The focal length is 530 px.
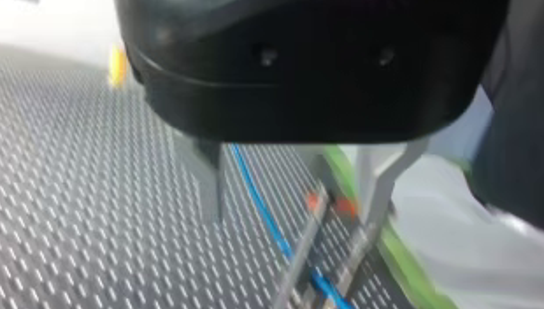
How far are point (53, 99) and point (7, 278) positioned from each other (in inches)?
13.27

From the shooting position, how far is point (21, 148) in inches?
19.79

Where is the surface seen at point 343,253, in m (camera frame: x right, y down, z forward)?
(0.069, 0.097, 0.517)

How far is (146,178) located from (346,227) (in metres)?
0.218

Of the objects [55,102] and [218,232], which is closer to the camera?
[218,232]

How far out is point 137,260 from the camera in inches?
15.94

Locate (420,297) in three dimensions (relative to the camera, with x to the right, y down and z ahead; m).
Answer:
(0.136, 0.131, 0.489)

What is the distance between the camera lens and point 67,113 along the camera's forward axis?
610 millimetres

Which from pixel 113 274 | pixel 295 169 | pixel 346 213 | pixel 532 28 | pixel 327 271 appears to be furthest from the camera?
pixel 532 28

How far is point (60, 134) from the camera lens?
55.5 centimetres

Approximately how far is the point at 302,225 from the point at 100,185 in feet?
0.665

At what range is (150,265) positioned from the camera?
0.402 meters

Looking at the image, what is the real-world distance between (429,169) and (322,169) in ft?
0.917

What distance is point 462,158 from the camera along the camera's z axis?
1.029m

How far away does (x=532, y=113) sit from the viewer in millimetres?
833

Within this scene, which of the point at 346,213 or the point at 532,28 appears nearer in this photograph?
the point at 346,213

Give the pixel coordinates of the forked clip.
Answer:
(300,255)

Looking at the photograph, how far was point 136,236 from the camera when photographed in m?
0.433
